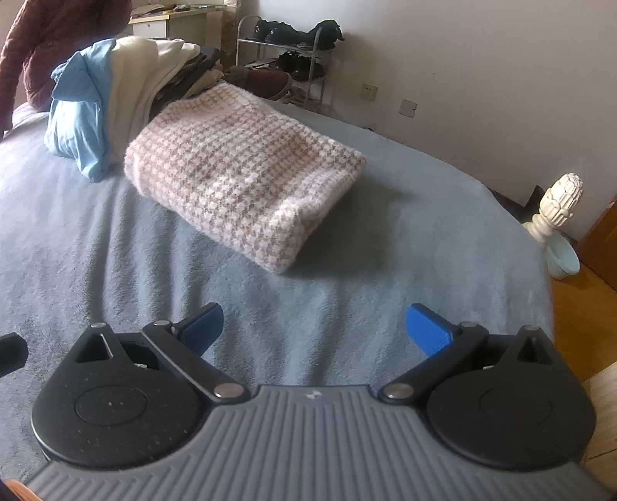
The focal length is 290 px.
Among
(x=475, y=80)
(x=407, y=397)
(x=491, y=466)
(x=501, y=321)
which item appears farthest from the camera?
(x=475, y=80)

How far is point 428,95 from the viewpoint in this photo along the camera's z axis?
4.308 feet

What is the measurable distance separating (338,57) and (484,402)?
1647 millimetres

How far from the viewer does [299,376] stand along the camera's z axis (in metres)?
0.21

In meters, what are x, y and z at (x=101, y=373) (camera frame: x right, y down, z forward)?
(-0.056, 0.031, 0.056)

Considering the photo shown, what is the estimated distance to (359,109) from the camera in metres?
1.46

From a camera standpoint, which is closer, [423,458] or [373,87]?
[423,458]

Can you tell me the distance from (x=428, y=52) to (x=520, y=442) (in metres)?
1.68

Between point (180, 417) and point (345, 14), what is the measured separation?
1.66m

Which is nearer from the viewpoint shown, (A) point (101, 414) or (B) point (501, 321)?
(A) point (101, 414)

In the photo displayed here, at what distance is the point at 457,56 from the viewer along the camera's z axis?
3.616ft

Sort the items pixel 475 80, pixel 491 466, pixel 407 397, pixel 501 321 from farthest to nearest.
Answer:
pixel 475 80
pixel 501 321
pixel 407 397
pixel 491 466

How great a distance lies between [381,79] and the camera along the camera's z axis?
4.294ft

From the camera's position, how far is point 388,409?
0.180 feet

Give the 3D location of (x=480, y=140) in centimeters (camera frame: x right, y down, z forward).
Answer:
(100.9, -71.4, 140.3)

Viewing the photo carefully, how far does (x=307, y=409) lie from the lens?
55 millimetres

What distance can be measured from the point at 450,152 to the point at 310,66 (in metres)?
0.96

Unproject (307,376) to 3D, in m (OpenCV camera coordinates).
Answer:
(-0.004, 0.094, 0.215)

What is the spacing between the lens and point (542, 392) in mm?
48

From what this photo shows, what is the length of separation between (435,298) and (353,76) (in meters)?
1.48

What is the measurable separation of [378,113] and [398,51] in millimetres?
401

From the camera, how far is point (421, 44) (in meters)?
1.11
